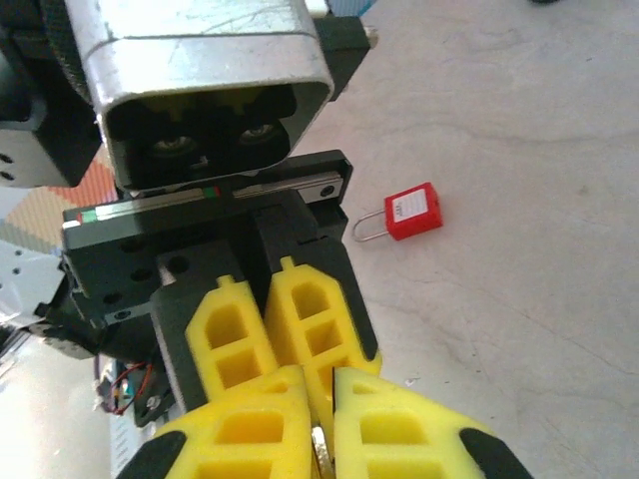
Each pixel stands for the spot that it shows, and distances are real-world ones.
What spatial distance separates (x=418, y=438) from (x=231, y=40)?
74 millimetres

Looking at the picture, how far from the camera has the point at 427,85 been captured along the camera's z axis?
0.447 metres

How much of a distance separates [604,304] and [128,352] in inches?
17.72

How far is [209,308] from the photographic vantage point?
0.103 m

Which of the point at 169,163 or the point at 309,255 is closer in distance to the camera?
the point at 169,163

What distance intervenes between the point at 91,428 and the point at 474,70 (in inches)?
24.08

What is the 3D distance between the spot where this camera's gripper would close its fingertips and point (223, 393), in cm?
2.5

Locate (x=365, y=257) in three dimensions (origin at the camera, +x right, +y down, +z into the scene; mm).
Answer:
(48, 16, 369)

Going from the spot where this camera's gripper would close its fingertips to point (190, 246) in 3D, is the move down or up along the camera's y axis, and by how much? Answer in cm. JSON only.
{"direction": "up", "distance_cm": 3.3}

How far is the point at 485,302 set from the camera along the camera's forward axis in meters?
0.283

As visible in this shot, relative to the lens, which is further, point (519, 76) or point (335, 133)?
point (335, 133)

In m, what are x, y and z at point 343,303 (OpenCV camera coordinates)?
(0.009, 0.019, 0.116)

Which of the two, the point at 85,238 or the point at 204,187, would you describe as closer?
the point at 85,238

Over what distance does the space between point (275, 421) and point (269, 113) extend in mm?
60

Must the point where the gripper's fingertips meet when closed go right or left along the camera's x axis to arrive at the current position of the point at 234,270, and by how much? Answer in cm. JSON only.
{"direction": "left", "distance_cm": 2.5}

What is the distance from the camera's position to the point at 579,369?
23.0 centimetres

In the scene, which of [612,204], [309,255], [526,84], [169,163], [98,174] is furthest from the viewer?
[98,174]

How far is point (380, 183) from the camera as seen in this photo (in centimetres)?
40.9

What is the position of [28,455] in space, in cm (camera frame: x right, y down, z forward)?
(-38.9, 29.2, 53.0)

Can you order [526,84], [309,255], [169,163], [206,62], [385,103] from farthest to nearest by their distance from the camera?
[385,103], [526,84], [309,255], [169,163], [206,62]

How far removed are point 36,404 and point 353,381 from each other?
0.702 metres

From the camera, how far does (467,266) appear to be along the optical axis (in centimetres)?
30.5

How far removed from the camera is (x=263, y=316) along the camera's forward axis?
0.126 metres

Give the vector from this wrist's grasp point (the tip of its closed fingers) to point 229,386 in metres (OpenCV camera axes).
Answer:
(-0.024, 0.003, 0.009)

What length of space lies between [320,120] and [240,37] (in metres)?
0.494

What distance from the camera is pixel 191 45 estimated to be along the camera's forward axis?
62 mm

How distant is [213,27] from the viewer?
0.064 meters
